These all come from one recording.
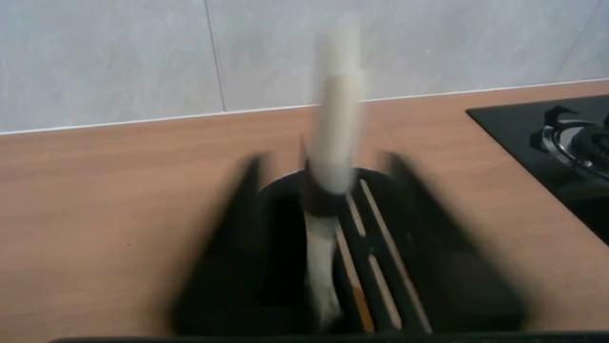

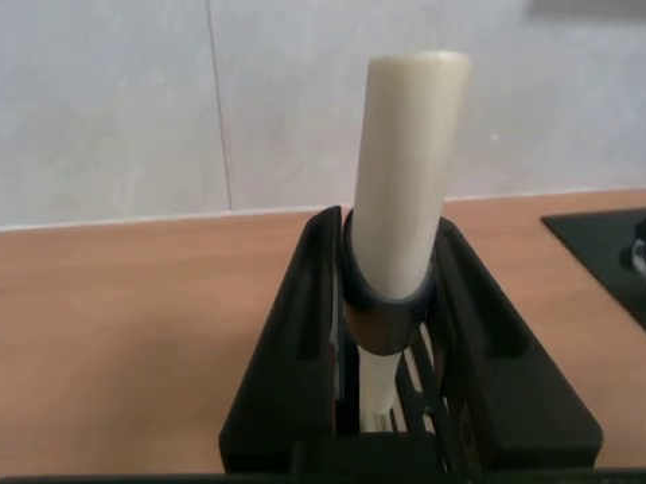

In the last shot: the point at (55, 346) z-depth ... 0.48 meters
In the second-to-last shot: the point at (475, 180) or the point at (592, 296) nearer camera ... the point at (592, 296)
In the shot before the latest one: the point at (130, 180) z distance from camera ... 0.48 meters
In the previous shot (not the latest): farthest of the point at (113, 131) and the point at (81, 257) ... the point at (113, 131)
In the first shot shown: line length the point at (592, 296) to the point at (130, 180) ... 0.61 meters
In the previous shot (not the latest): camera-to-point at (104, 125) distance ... 0.59 meters
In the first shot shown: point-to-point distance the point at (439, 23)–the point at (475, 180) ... 0.32 meters
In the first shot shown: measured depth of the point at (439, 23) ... 0.58 meters
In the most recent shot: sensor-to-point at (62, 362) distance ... 0.46 meters
